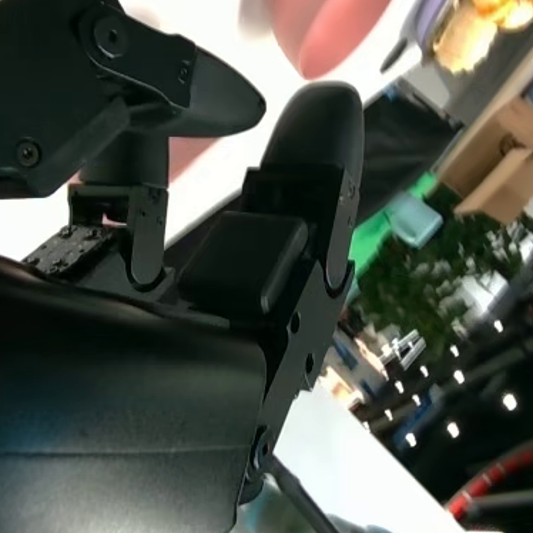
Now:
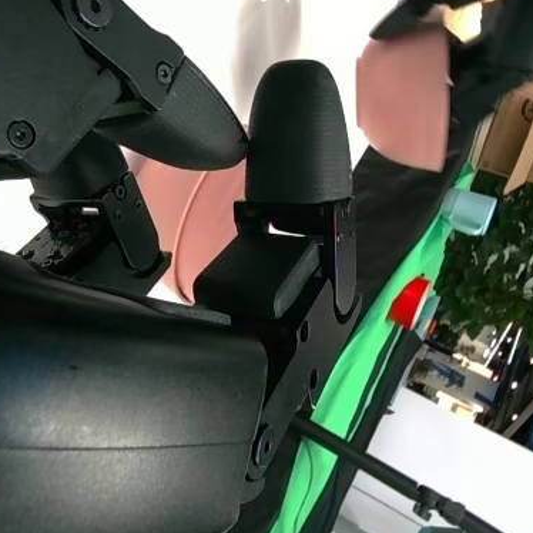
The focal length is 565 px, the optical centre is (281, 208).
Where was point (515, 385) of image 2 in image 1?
[398, 385]
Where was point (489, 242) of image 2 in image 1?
[424, 251]
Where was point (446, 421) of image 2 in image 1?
[322, 397]
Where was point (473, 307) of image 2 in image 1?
[388, 304]
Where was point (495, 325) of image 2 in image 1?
[400, 327]
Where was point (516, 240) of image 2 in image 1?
[450, 258]
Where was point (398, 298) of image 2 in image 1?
hidden
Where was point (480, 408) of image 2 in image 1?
[361, 395]
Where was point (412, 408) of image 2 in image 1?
hidden
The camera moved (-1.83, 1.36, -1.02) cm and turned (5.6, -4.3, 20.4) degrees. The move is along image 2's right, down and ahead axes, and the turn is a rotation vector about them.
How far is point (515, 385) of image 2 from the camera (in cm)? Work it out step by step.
Same point in image 1: (398, 385)
Lens distortion: small
With the camera's turn undone = (398, 385) rotated by (-5.6, 4.3, -20.4) degrees = (515, 388)
Disparity in y = 388 - 385 = 3 px, too small to triangulate
Estimated depth ≈ 515.9 cm
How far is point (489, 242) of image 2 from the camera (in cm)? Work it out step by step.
Same point in image 1: (424, 251)
Lens distortion: small
With the camera's turn undone = (424, 251) rotated by (-5.6, 4.3, -20.4) degrees = (487, 245)
Disparity in y = 245 - 242 = 3 px, too small to triangulate
Estimated depth ≈ 391.1 cm
